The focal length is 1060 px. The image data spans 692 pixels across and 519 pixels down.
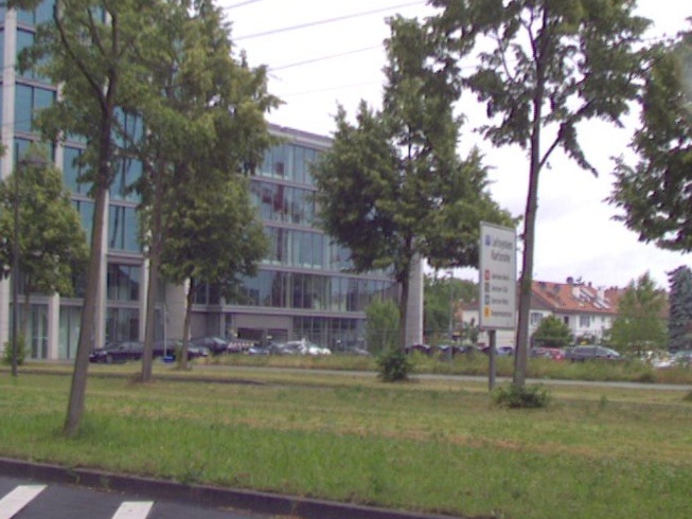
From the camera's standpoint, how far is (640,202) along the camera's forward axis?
1210 inches

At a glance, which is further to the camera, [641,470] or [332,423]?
[332,423]

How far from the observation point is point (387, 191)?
34.6 meters

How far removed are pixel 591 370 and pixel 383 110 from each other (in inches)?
538

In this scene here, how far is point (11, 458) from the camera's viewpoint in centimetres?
986

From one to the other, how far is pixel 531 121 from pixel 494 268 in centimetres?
1133

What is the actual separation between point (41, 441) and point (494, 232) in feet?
71.8

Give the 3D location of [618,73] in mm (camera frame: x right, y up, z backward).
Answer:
(5187, 3462, -20868)

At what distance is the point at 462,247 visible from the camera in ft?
122

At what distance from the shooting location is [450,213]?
33.7 meters

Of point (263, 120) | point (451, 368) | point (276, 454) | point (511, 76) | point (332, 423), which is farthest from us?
point (451, 368)

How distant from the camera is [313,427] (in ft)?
45.7

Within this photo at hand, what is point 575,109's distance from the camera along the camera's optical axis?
20619 millimetres

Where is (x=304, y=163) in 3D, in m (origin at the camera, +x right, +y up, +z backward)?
(-1.41, 3.10, -35.40)

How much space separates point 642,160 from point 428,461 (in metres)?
23.5

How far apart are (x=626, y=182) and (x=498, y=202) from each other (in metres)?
4.11

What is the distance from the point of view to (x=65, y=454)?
9504mm

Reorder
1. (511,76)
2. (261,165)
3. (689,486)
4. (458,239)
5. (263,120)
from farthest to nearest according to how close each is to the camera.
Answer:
(458,239)
(261,165)
(263,120)
(511,76)
(689,486)

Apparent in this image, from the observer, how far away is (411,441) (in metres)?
12.0

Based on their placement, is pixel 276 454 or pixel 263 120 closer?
pixel 276 454

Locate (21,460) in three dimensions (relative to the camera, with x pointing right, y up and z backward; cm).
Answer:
(-306, -184, -971)

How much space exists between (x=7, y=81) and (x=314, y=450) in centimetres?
6173
